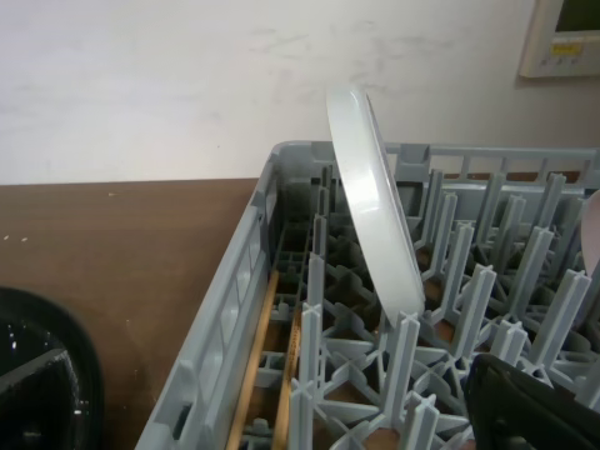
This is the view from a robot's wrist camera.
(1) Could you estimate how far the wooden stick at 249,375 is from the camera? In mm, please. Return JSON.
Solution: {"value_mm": 276}
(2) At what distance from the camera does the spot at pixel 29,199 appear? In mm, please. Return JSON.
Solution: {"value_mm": 564}
